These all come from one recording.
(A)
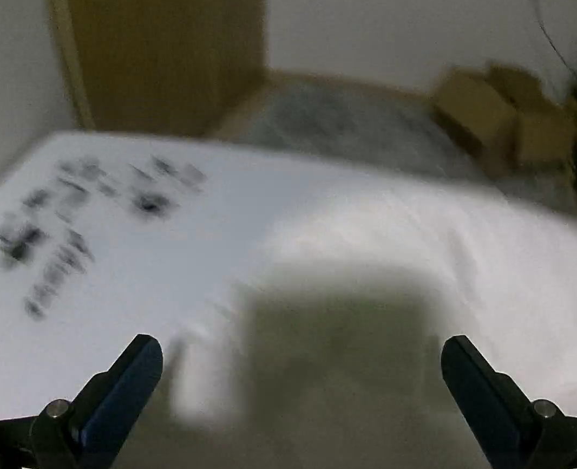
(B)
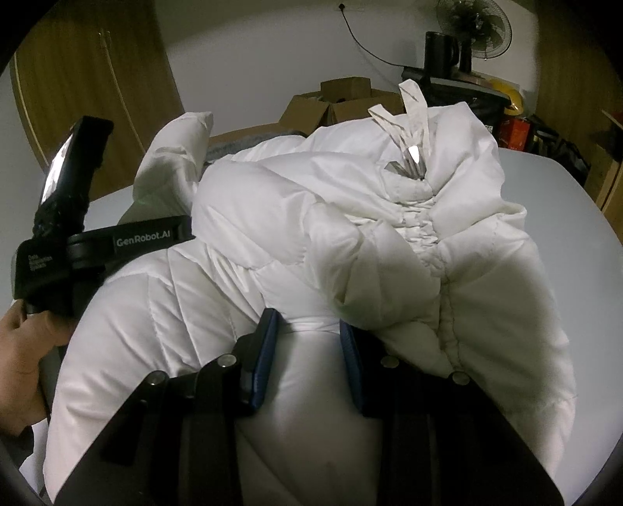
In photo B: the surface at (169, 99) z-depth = 113.3 cm
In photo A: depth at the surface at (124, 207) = 32.0 cm
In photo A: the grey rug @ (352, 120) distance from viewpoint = 122.8 cm
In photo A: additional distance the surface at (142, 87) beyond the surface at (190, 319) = 46.0 cm
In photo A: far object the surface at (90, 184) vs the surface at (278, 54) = the surface at (278, 54)
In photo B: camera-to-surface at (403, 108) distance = 99.0 cm
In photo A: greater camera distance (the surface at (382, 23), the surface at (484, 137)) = the surface at (382, 23)
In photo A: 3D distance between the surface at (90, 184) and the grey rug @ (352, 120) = 107.8 cm
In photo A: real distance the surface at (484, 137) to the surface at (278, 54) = 108.3 cm
